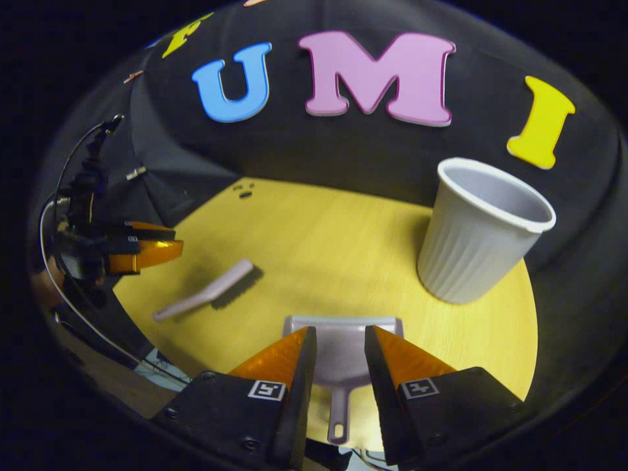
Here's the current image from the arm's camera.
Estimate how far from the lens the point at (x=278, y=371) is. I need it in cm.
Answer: roughly 8.8 cm
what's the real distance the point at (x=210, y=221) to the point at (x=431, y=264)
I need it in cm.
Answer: roughly 65.1 cm
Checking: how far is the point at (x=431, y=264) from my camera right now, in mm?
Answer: roughly 338 mm
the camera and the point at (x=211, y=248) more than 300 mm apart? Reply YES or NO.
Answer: YES
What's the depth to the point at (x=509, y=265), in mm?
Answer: roughly 211 mm
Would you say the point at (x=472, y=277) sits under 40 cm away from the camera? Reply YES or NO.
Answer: YES
